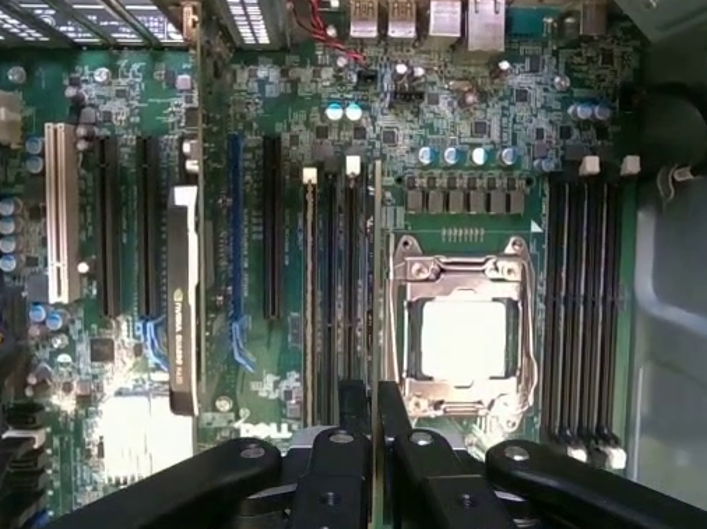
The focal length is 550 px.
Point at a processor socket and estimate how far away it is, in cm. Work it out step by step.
Pixel: (460, 307)
Edge pixels: (460, 257), (465, 414)
Size in pixels = √((465 - 460)² + (414 - 257)²) = 157 px
Actual size ≈ 8.2 cm
Depth = focal length × actual size / size in pixels = 550 × 8.2 / 157 = 28.7 cm
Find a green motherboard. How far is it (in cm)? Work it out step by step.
Pixel: (330, 166)
Edge pixels: (16, 285), (578, 233)
Size in pixels = √((578 - 16)² + (285 - 233)²) = 564 px
Actual size ≈ 28.4 cm
Depth = focal length × actual size / size in pixels = 550 × 28.4 / 564 = 27.7 cm
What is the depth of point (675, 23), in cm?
21.0
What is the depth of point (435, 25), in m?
0.246
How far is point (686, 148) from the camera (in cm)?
24.7
